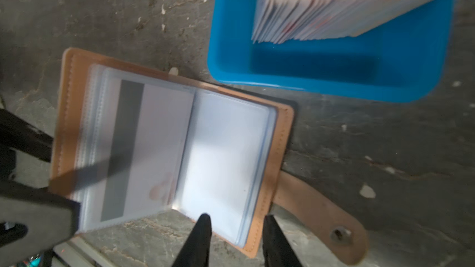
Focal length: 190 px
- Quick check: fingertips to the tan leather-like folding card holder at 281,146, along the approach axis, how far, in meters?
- roughly 0.042 meters
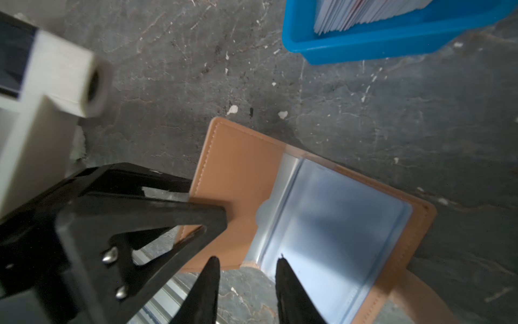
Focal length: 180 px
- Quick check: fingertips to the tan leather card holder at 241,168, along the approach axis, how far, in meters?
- roughly 0.050 meters
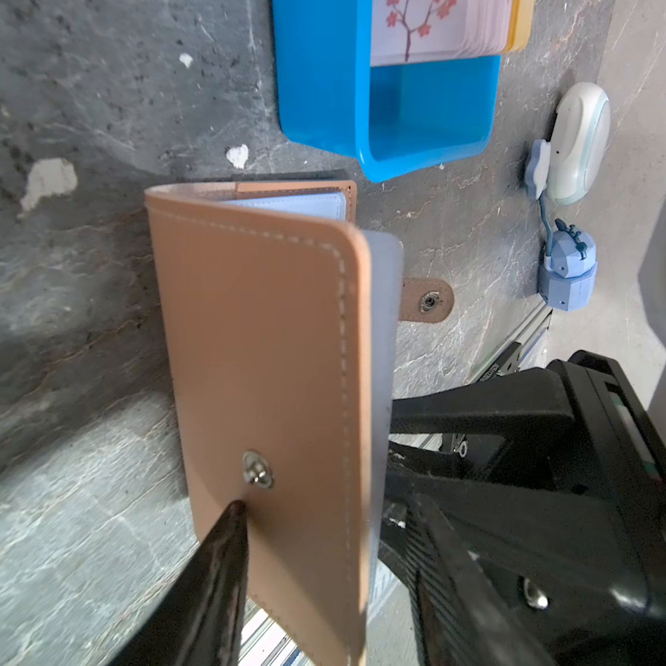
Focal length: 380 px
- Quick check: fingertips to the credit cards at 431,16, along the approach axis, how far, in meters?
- roughly 0.061 meters
